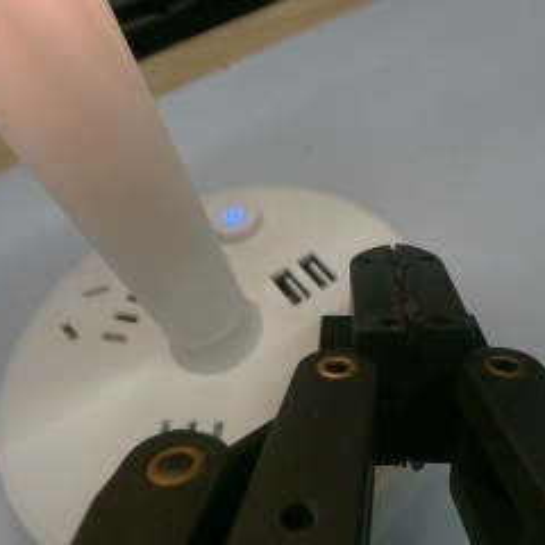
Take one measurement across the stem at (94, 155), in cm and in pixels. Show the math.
Physical size: about 2.2 cm
Edge pixels: (49, 192), (155, 107)
Apparent size = sqrt((155 - 49)^2 + (192 - 107)^2) = 136 px
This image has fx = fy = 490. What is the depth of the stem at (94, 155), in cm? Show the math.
Depth = focal length * physical size / apparent size = 490 * 2.2 / 136 = 7.9 cm
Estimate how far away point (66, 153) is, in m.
0.07
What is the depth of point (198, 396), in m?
0.12
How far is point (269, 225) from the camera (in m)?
0.15
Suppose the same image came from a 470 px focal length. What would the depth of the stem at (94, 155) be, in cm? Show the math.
Depth = focal length * physical size / apparent size = 470 * 2.2 / 136 = 7.6 cm
